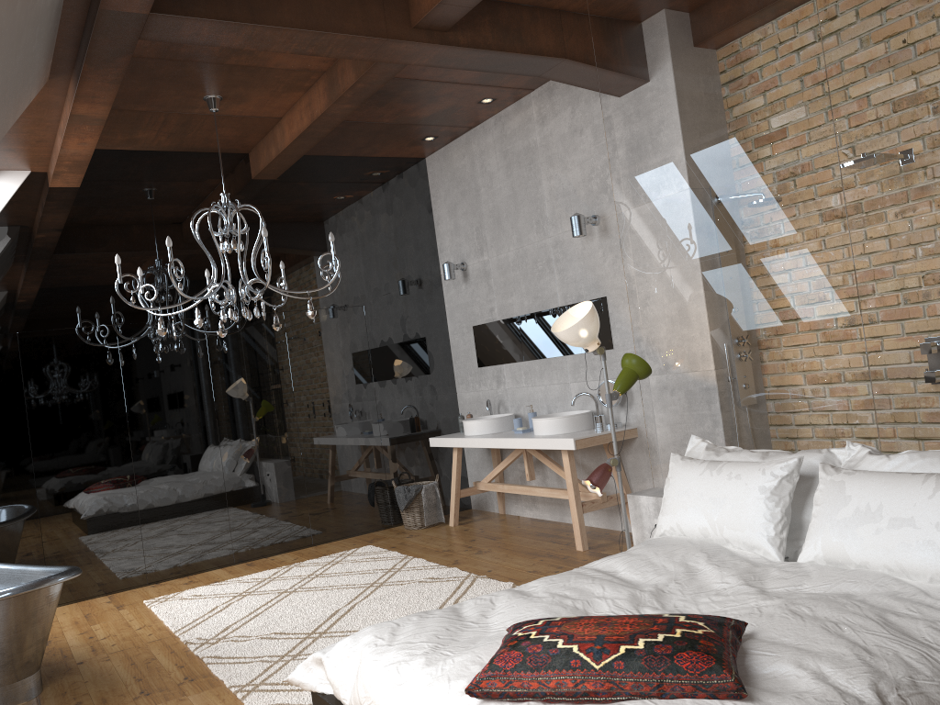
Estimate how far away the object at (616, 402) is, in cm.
569.3
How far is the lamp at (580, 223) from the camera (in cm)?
572.8
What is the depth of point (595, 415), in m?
5.79
